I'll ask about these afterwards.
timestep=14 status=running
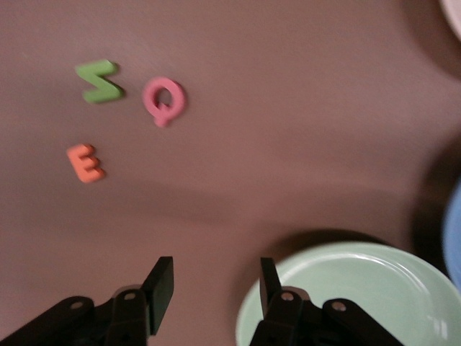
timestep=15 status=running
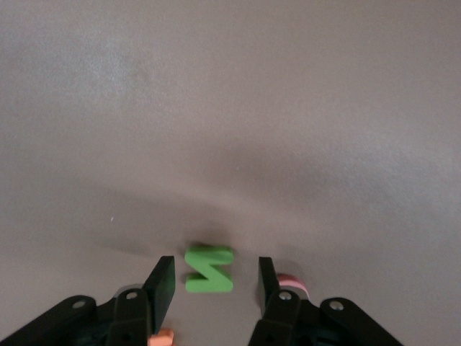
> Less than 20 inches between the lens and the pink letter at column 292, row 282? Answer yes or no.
yes
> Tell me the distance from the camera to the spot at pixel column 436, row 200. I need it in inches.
7.4 inches
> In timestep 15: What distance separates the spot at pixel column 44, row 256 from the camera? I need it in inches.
7.4 inches
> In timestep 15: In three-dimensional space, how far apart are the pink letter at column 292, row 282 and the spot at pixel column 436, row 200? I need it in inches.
4.5 inches
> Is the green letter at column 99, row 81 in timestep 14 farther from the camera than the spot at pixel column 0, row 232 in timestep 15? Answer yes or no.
yes
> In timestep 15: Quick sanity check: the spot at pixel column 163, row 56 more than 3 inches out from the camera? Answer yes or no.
yes
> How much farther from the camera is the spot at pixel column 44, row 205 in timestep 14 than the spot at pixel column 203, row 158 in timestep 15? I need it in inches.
3.9 inches
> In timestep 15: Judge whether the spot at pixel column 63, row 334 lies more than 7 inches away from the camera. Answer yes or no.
no
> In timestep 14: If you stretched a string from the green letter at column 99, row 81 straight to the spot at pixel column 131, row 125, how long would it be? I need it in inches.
1.7 inches
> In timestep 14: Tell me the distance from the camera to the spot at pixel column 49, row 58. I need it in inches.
9.3 inches
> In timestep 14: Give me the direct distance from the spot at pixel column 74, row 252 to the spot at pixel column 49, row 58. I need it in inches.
7.3 inches
